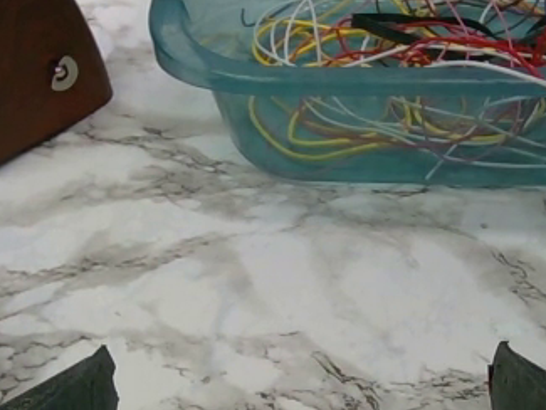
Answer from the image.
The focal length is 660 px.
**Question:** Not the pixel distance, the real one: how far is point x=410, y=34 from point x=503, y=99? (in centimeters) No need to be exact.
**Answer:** 12cm

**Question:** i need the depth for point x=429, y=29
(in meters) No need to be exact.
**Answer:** 0.44m

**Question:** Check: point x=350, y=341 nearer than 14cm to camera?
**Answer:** no

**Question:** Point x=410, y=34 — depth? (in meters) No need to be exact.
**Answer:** 0.40m

